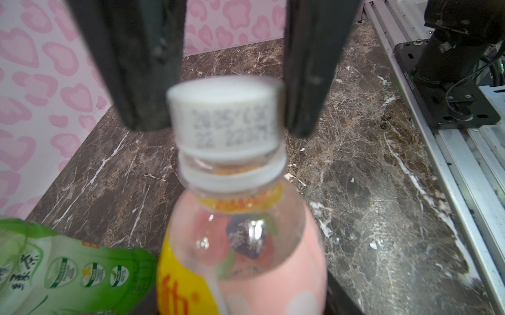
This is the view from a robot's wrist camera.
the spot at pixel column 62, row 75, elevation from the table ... 10.7 centimeters.
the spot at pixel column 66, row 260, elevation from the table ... 12.2 centimeters.
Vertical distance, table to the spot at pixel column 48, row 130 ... 5.4 centimeters.
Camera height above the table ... 24.7 centimeters.
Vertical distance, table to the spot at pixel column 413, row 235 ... 0.0 centimeters.
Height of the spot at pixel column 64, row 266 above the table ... 12.2 centimeters.
